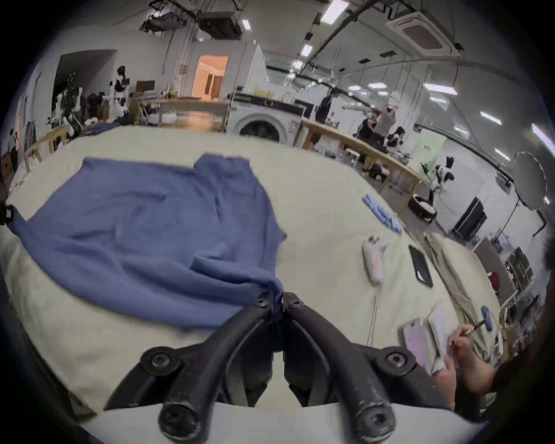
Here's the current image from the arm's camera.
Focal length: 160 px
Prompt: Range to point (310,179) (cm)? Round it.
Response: 58 centimeters

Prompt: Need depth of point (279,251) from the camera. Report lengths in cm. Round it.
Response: 27 centimeters

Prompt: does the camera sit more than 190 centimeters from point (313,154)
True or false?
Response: false

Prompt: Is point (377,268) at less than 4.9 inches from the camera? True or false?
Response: false

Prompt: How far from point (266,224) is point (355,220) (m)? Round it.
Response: 0.29 meters

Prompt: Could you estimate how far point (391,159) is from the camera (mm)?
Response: 1336 millimeters

